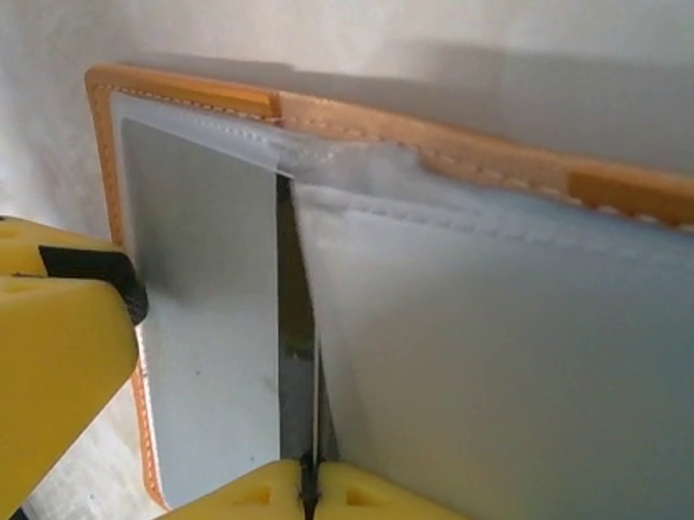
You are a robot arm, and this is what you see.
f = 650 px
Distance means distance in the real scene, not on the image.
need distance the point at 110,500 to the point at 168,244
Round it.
around 15 cm
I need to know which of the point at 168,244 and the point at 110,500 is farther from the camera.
the point at 110,500
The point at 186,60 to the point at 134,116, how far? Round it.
around 2 cm
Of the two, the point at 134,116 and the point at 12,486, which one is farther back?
the point at 134,116
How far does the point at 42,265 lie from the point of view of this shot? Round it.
around 11 cm
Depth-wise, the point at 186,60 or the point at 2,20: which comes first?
the point at 186,60
